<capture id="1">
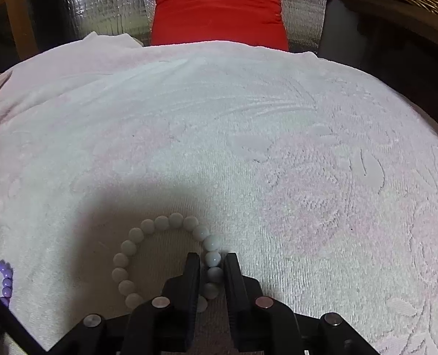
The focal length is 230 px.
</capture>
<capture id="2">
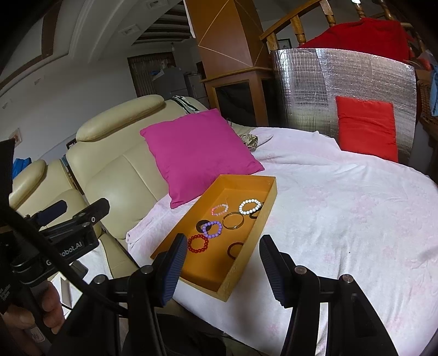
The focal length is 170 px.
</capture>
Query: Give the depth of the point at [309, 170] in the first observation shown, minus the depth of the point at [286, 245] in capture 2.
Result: -185 mm.
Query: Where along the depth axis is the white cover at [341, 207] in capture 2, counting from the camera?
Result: 395 mm.
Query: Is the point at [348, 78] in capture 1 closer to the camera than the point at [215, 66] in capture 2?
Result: Yes.
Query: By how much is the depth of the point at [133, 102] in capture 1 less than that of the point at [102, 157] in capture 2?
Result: 345 mm.
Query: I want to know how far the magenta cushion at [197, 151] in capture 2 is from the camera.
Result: 611 mm.
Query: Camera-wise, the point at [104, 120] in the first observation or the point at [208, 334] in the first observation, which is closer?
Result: The point at [208, 334] in the first observation.
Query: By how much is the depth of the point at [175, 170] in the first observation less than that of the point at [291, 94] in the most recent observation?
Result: 760 mm.
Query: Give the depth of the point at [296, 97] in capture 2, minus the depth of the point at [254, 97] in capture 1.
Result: 665 mm.
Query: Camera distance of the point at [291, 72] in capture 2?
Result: 814 mm.
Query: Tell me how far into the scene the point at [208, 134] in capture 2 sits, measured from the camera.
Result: 647 mm.
